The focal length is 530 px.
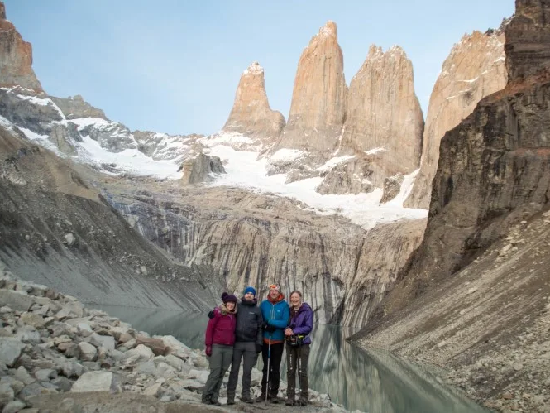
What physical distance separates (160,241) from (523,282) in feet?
171

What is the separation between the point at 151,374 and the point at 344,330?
50330mm

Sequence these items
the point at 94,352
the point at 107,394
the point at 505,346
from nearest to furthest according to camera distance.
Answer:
the point at 107,394 → the point at 94,352 → the point at 505,346

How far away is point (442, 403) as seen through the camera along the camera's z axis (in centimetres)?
1617

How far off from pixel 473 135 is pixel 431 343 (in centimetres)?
2195

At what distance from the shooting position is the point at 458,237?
38.5 meters

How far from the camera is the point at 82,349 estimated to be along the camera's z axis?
10.00 m

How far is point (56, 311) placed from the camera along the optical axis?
1267cm

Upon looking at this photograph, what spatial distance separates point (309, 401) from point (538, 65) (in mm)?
40277

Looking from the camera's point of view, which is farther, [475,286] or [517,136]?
[517,136]

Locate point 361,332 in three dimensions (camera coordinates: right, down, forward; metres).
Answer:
(6.17, 8.94, 37.97)

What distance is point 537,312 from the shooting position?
21.1 meters

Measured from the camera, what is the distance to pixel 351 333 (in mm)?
54449

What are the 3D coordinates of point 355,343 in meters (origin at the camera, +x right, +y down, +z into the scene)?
(5.49, 9.35, 36.59)

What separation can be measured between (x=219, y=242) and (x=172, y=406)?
209ft

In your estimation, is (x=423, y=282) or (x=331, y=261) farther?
(x=331, y=261)

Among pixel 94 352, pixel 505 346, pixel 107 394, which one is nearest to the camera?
pixel 107 394

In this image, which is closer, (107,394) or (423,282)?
(107,394)

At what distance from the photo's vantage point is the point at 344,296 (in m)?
69.0

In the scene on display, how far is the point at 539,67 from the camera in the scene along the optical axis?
41.7 metres

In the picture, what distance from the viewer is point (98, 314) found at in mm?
16470

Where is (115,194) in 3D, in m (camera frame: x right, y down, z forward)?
(-22.73, -1.65, 75.88)

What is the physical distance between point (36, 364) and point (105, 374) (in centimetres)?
111
